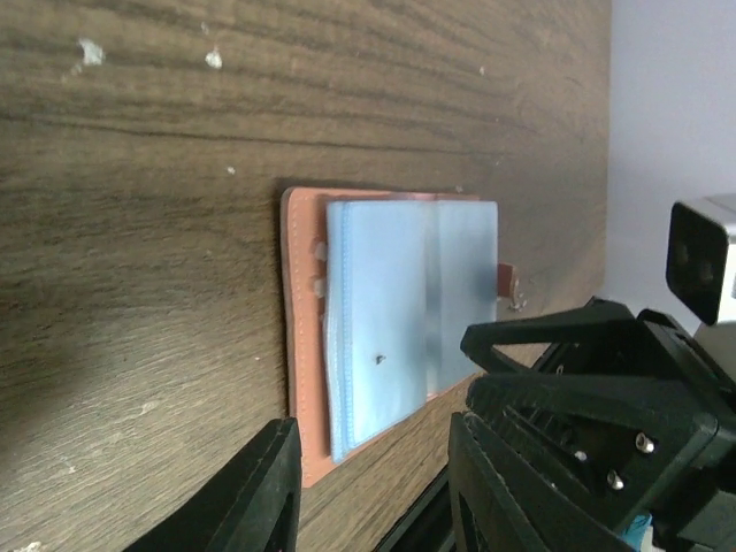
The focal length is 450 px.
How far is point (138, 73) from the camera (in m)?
0.11
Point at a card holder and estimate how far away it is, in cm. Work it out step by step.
Pixel: (409, 281)
Opposite edges: (409, 415), (412, 201)
Span in the image = sqrt((412 - 409)^2 + (415 - 201)^2) = 214 px
True span: about 9.5 cm
Distance = focal length * true span / span in the image = 450 * 9.5 / 214 = 20.0 cm
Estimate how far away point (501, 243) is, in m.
0.31
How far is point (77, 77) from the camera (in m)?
0.10
